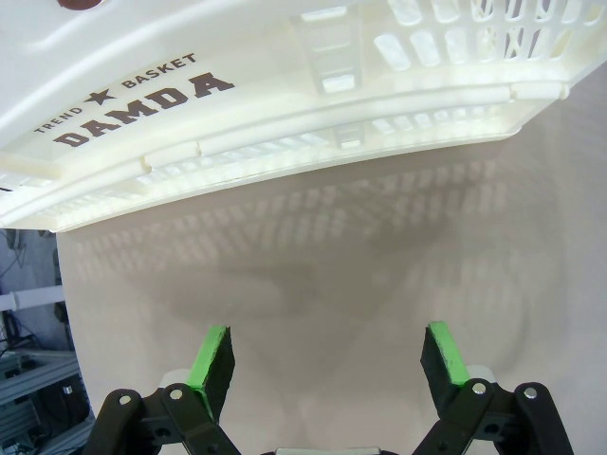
Work out whether the surface at column 215, row 386 or the surface at column 447, row 432 is the more distant one. the surface at column 215, row 386
Tell me how far it is between the surface at column 215, row 386 and the surface at column 447, row 432. 7.7 cm
Of the surface at column 519, row 320 and the surface at column 99, row 300, which lies nearer to the camera? the surface at column 519, row 320
